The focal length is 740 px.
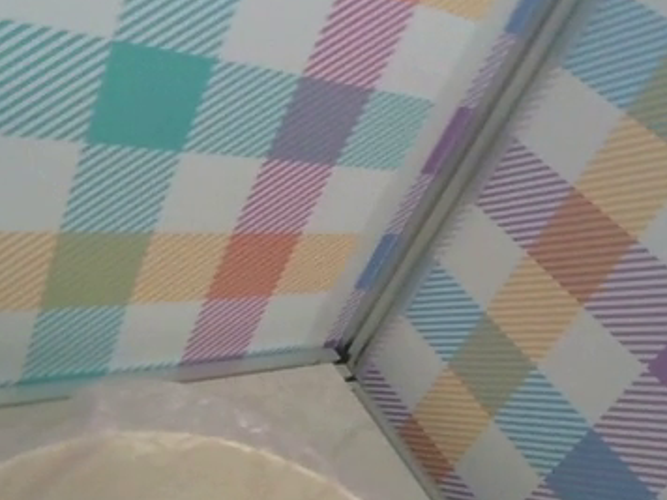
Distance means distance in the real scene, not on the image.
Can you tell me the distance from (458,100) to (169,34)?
13.59 inches

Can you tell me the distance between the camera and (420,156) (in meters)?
0.82

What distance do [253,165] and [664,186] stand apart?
385 mm

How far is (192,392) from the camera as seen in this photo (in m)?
0.33

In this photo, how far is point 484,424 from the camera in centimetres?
84.1

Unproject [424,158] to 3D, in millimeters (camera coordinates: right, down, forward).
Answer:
(101, -101, 824)

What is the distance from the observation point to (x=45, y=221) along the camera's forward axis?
606 mm

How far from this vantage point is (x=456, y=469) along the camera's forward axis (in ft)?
2.86

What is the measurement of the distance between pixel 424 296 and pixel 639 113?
33.0cm

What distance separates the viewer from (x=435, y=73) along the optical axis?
747 mm

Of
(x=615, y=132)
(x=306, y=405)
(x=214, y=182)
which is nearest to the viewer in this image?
(x=214, y=182)

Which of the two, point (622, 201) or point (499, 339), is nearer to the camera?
point (622, 201)

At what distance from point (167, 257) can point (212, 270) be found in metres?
0.06

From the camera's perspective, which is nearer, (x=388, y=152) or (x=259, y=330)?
(x=388, y=152)

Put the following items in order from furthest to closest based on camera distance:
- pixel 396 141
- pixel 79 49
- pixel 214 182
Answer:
1. pixel 396 141
2. pixel 214 182
3. pixel 79 49

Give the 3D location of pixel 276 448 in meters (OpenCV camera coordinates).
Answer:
(-0.026, 0.092, 0.337)

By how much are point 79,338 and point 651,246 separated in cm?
55.8

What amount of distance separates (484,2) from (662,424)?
0.44m

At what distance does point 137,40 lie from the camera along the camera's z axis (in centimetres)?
54.9

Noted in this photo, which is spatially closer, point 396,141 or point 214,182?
point 214,182

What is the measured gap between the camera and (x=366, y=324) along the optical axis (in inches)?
37.13

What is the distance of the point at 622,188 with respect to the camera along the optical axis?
28.39 inches

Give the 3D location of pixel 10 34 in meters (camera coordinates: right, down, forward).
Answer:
(-0.215, -0.143, 0.496)
